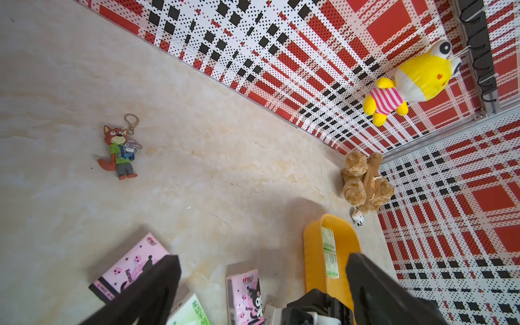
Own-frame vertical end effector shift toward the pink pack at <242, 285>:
down
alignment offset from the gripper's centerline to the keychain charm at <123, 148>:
left by 20.8 cm, down by 2.0 cm
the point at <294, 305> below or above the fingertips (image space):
below
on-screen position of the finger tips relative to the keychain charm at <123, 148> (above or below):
below
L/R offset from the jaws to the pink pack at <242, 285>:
left by 3.2 cm
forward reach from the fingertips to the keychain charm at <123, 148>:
18.9 cm
